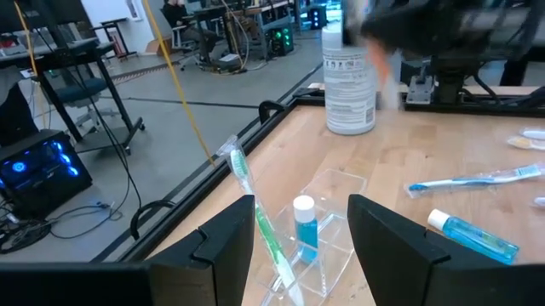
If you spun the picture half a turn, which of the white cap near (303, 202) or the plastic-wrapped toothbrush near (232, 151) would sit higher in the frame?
The white cap.
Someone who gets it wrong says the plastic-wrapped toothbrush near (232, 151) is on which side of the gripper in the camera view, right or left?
Right.
